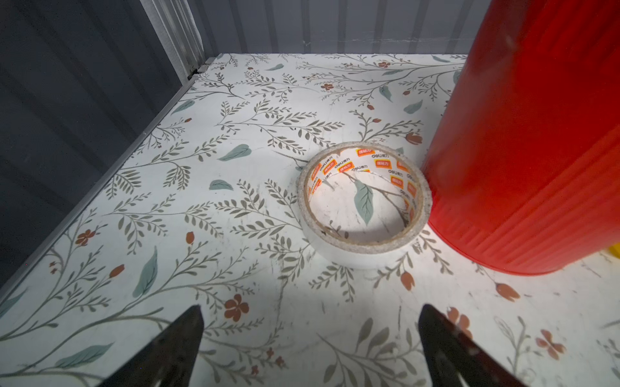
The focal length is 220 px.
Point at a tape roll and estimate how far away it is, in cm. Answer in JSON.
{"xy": [365, 200], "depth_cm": 17.4}
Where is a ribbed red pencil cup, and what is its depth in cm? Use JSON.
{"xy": [521, 168], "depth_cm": 9.4}
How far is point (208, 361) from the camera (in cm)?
12.0
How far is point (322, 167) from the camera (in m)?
0.177
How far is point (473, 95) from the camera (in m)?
0.104
